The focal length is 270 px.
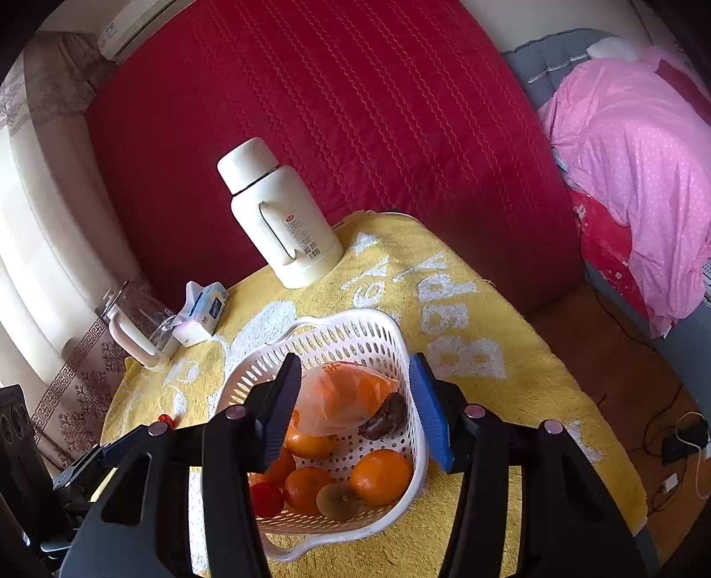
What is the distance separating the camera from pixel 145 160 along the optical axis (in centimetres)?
80.8

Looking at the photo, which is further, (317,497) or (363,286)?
(363,286)

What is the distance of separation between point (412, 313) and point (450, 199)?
703mm

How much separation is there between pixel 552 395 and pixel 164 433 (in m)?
0.227

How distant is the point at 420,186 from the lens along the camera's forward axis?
0.845 m

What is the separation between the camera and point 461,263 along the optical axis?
319 millimetres

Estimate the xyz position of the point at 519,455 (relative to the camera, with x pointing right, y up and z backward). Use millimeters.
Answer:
(52, -52, -62)

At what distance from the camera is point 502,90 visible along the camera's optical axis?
2.263 feet

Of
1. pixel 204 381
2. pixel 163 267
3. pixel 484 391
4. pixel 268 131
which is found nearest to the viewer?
pixel 484 391

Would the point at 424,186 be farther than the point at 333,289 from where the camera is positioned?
Yes

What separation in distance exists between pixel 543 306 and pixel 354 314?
3.646 feet

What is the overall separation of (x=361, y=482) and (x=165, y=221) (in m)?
1.176

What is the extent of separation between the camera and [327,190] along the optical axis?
0.874m

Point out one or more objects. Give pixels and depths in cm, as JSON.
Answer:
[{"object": "dark fruit", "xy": [385, 421], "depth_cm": 17.4}, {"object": "kiwi", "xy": [338, 501], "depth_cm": 13.0}, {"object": "bagged orange", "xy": [342, 395], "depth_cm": 16.6}]

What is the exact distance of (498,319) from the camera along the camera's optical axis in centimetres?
23.0

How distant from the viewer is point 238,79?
2.352 ft

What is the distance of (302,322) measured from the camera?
0.771 ft

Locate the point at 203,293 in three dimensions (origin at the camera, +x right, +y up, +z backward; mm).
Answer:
(-319, -8, -512)
